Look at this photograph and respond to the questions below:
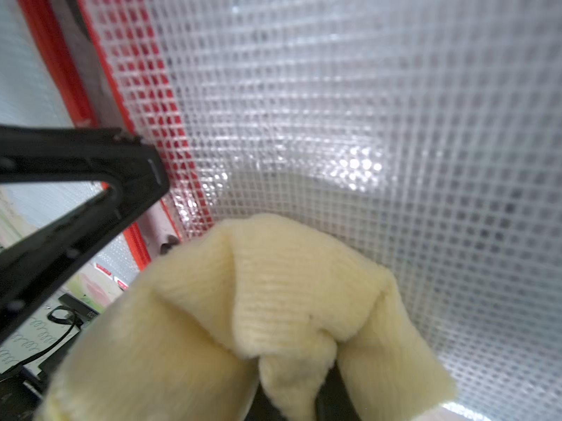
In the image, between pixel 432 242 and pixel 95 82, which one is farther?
pixel 95 82

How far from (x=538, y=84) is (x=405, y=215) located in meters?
0.03

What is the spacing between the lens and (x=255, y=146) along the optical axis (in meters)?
0.07

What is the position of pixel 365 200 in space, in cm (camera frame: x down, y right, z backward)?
(-0.3, 2.3, -6.3)

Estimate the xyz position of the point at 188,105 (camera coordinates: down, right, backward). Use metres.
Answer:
(-0.030, -0.028, -0.072)

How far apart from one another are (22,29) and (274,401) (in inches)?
5.64

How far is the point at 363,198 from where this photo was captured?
63 millimetres

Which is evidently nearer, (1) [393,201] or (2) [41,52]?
(1) [393,201]

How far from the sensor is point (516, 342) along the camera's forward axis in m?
0.07

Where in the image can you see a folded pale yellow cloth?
(273, 291)

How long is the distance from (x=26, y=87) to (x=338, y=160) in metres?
0.14

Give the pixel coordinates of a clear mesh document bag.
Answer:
(437, 145)

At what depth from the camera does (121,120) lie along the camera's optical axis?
92mm

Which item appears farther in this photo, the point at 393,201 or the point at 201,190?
the point at 201,190

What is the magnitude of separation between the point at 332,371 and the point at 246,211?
0.05 meters

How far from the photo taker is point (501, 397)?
3.07 inches

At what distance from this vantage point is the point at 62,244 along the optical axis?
72 mm

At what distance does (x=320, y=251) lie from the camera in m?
0.07

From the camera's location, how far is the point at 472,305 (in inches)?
2.58
